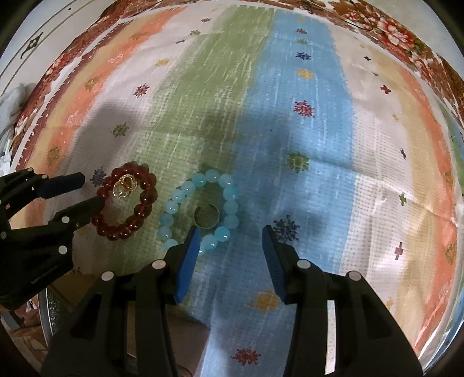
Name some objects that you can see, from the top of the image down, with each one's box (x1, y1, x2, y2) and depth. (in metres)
1. red bead bracelet: [91, 162, 157, 241], 0.145 m
2. light blue bead bracelet: [157, 169, 239, 252], 0.131 m
3. gold ring: [113, 174, 138, 198], 0.146 m
4. silver ring: [193, 203, 220, 230], 0.136 m

